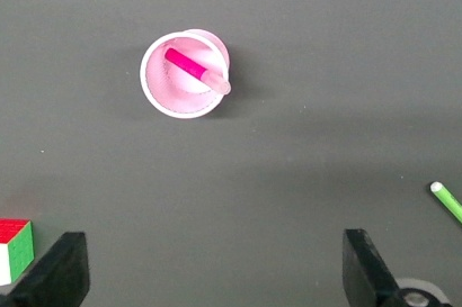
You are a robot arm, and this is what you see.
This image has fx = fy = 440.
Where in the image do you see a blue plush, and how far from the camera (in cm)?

Can't see any blue plush.

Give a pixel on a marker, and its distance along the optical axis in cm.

(197,72), 46.9 cm

